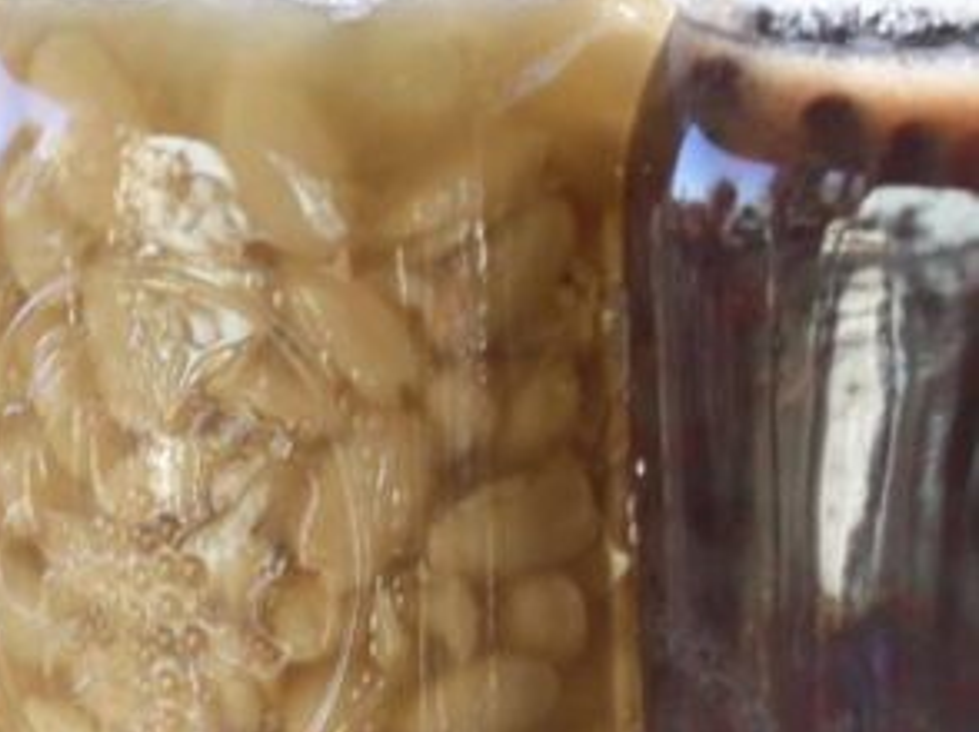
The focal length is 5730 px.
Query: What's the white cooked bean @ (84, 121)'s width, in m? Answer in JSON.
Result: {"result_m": 0.008}
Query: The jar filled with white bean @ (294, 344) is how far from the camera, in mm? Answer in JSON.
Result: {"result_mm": 555}
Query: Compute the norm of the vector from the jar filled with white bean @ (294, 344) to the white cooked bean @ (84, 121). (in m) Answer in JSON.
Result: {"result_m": 0.031}
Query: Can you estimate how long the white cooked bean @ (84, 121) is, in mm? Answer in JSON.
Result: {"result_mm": 20}
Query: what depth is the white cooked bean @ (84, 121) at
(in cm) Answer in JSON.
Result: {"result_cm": 56.4}
